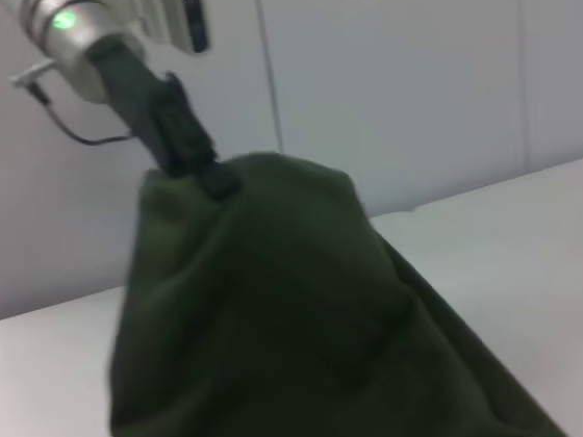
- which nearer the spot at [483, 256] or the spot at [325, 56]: spot at [483, 256]
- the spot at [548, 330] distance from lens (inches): 18.8
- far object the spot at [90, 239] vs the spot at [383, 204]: spot at [383, 204]
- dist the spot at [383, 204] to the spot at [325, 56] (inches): 8.9
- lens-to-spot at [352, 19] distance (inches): 33.2
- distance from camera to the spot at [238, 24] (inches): 31.4
